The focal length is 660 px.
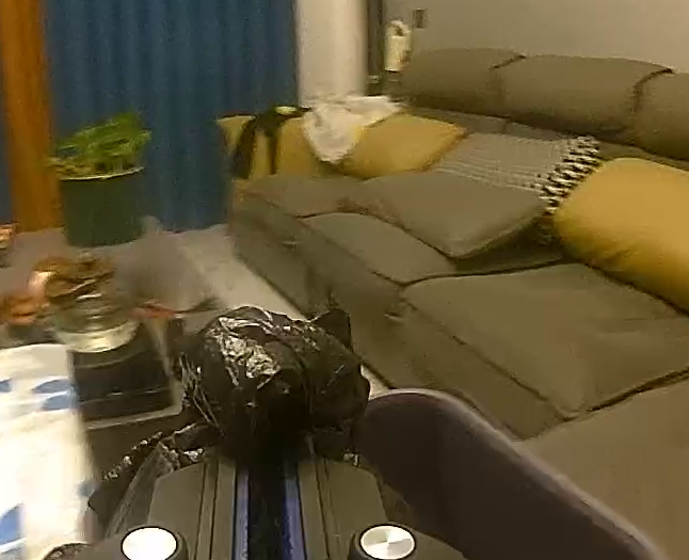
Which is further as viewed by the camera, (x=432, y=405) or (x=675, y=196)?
(x=675, y=196)

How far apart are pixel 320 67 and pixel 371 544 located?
3316mm

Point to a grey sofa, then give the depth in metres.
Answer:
[639, 285], 1.468 metres

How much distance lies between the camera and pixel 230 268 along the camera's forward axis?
283.8 cm

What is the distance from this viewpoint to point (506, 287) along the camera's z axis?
149.8cm

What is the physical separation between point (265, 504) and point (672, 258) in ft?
4.828

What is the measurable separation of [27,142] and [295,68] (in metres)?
1.481

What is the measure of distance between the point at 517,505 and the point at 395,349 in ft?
4.274

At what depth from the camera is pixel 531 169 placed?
1864 millimetres

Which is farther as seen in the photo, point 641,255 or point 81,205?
point 641,255

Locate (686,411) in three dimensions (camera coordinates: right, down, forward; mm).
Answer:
(560, 213, 956)

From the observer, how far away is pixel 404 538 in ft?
0.264

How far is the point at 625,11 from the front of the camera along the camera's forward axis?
6.332 feet

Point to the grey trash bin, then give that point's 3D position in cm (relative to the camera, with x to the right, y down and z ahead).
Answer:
(532, 475), at (10.1, 10.2, 32.9)

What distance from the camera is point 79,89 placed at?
2.993 metres

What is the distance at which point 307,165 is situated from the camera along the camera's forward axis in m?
2.718

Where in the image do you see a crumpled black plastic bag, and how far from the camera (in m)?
(272, 378), 0.102 m

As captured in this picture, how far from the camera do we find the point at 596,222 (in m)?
1.588

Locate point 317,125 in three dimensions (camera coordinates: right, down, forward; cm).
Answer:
(-10.8, -64.7, 271.3)

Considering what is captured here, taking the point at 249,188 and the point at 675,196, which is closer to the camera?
the point at 675,196
